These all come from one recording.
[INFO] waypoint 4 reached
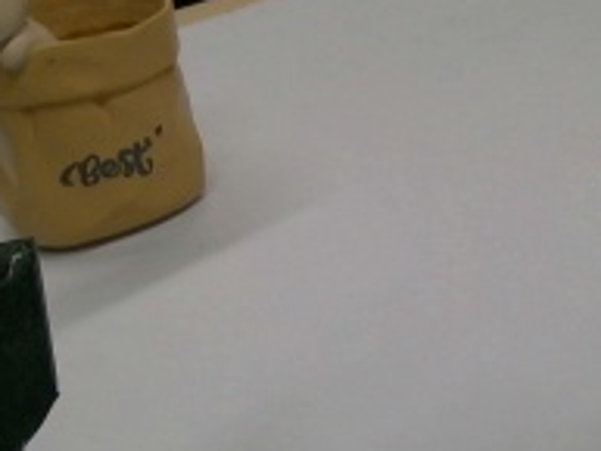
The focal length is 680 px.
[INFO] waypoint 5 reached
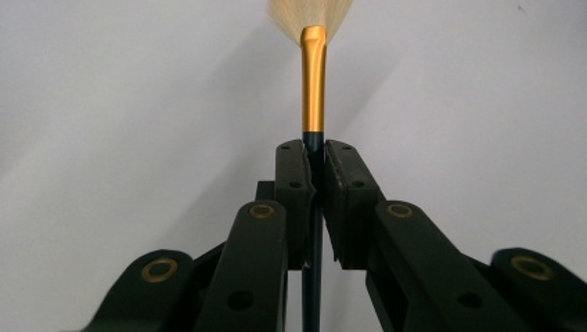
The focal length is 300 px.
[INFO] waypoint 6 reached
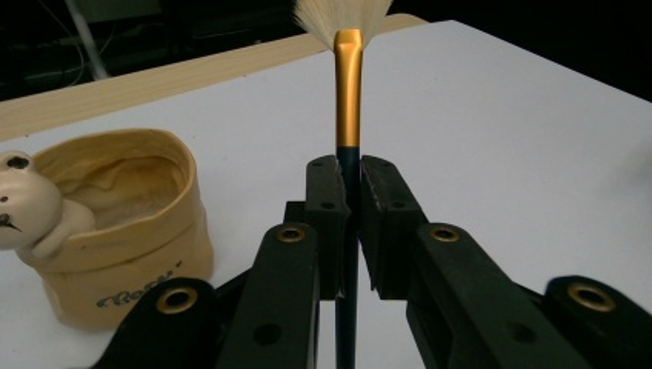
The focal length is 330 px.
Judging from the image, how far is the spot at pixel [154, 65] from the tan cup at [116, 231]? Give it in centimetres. 165.2
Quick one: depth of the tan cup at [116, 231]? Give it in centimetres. 12.9
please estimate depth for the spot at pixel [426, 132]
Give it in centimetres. 32.2
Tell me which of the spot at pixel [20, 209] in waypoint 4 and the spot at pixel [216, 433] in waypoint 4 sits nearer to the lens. spot at pixel [216, 433] in waypoint 4
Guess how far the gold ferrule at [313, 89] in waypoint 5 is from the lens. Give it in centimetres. 9.2
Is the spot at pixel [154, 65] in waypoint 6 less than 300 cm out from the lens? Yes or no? yes
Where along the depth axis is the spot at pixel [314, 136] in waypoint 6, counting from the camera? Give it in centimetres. 29.8
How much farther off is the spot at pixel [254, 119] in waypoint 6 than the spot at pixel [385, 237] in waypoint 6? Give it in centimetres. 22.8
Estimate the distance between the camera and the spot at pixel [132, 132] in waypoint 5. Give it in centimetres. 13.7
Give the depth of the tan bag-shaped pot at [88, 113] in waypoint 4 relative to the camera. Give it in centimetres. 23.1
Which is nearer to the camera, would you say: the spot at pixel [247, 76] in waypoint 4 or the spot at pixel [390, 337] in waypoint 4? spot at pixel [390, 337] in waypoint 4
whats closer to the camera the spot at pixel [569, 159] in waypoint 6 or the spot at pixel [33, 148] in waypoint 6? spot at pixel [33, 148] in waypoint 6
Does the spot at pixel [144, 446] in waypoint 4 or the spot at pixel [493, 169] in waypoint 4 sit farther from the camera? spot at pixel [493, 169] in waypoint 4
